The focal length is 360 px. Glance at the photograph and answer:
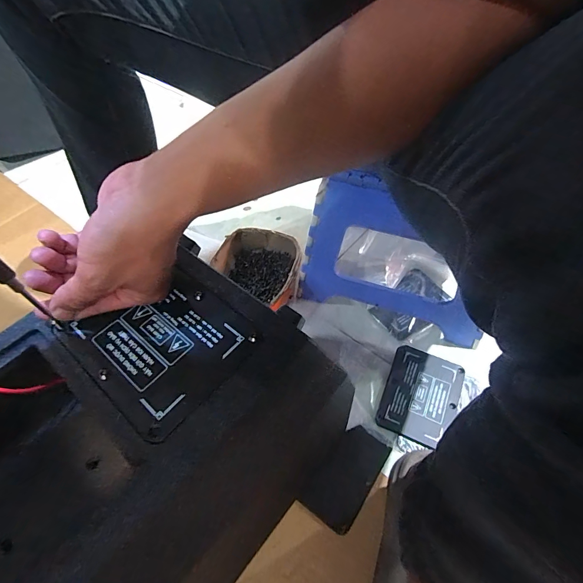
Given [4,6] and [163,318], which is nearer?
[163,318]

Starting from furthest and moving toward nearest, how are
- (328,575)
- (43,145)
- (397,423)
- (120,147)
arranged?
(43,145), (397,423), (120,147), (328,575)

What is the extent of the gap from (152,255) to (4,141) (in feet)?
3.197

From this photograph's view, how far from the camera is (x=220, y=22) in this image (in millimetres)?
358

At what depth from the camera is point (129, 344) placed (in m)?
0.270

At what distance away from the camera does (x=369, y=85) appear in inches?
7.98

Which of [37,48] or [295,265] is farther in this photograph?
[295,265]

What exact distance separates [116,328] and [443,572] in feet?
1.013

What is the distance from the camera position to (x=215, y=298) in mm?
294

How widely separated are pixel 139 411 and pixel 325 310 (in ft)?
1.462

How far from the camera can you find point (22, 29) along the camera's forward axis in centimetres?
37.1

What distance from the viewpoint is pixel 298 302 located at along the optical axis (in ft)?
2.164

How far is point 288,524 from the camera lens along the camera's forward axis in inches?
17.73

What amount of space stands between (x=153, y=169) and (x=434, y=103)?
17.5 cm

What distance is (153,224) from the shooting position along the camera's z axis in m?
0.227

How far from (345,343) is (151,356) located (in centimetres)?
39.9

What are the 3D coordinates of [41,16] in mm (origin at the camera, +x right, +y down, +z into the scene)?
(-248, -273, 355)

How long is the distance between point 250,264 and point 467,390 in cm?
43.5

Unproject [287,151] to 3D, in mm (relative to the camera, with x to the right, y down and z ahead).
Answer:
(-2, -87, 221)

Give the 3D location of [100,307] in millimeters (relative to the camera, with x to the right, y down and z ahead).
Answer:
(-146, 12, 275)

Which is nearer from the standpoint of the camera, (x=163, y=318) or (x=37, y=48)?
(x=163, y=318)

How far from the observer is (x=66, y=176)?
100.1 centimetres

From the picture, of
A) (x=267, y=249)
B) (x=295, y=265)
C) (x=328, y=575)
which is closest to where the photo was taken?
(x=328, y=575)
